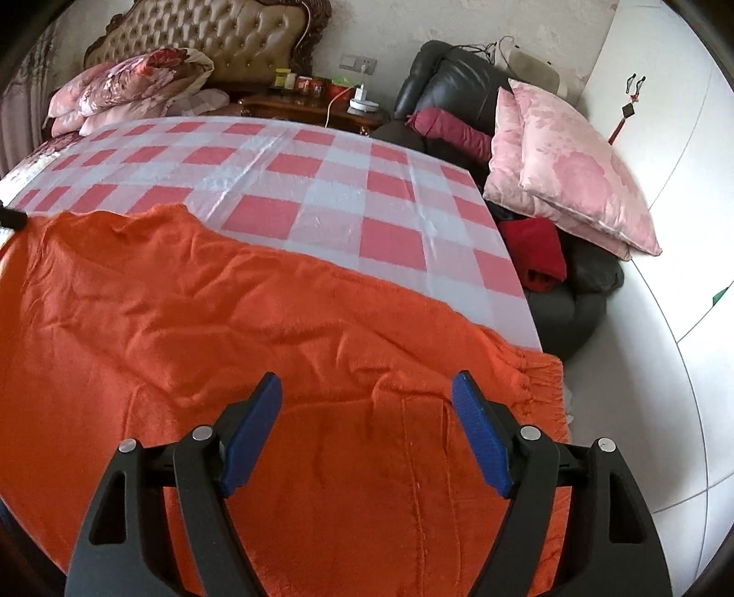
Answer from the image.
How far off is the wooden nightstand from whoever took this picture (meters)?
It's roughly 0.867 m from the lens.

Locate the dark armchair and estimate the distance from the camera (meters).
(458, 77), 0.751 m

